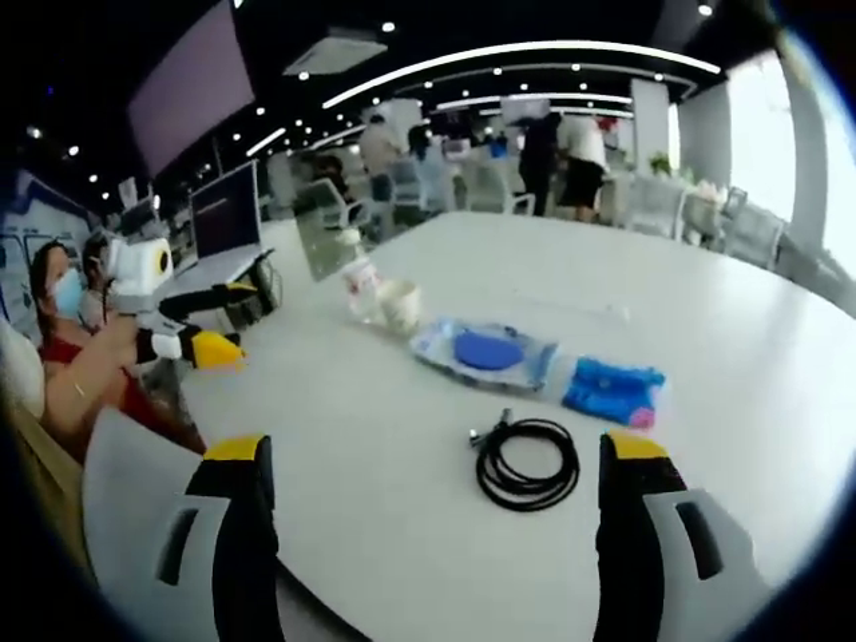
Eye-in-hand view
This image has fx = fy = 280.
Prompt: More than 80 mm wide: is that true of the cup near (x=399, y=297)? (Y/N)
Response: N

